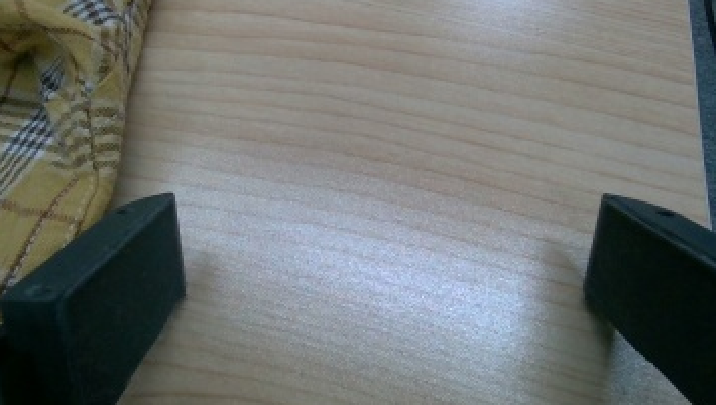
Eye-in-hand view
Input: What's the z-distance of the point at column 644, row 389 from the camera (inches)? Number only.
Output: 3.9
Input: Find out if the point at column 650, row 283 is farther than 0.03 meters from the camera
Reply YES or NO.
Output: YES
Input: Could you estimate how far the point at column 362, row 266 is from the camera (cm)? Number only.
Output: 10.6
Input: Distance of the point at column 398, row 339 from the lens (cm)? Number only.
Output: 10.0
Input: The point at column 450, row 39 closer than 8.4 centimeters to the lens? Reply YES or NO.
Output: NO
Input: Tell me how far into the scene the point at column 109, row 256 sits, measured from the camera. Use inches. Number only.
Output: 2.5
